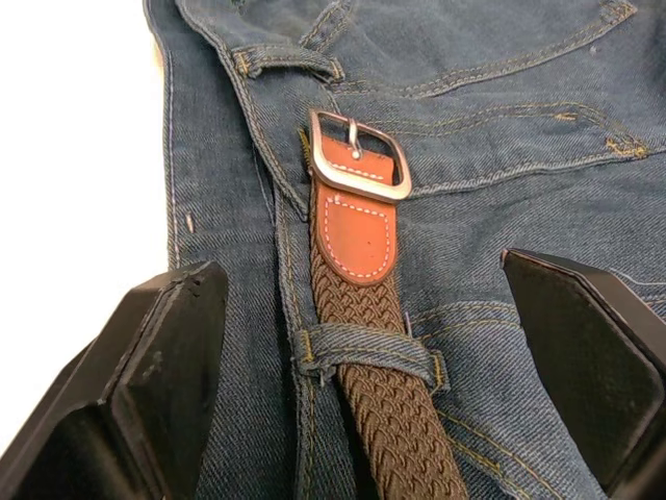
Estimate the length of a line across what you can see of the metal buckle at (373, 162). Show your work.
Physical span ≈ 3.8 cm
Opposite edges: (310, 143), (409, 174)
Apparent span = √((409 - 310)² + (174 - 143)²) = 104 px
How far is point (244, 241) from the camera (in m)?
0.13
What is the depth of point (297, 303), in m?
0.12
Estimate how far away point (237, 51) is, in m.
0.17
